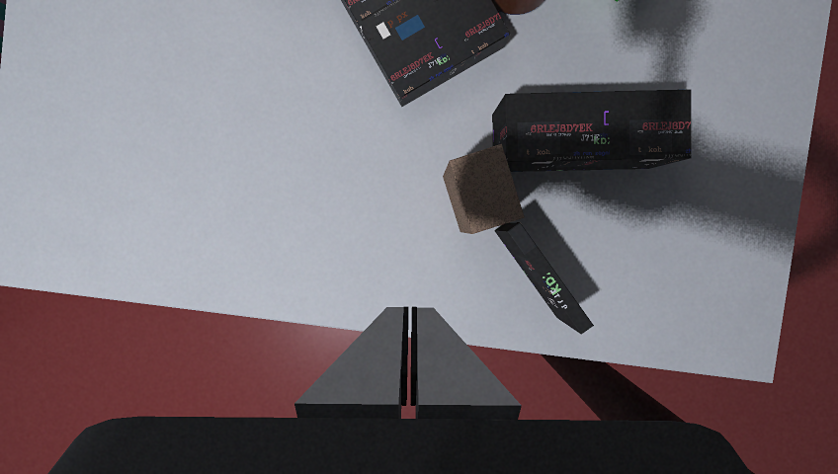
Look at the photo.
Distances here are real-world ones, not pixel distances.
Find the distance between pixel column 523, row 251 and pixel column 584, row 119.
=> 0.125 meters
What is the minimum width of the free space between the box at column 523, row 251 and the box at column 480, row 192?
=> 0.006 meters
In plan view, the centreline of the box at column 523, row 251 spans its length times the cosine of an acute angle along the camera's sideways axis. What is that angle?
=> 54 deg
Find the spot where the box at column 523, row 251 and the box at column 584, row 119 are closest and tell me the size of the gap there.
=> 0.052 meters
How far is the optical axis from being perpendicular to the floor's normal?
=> 88 deg
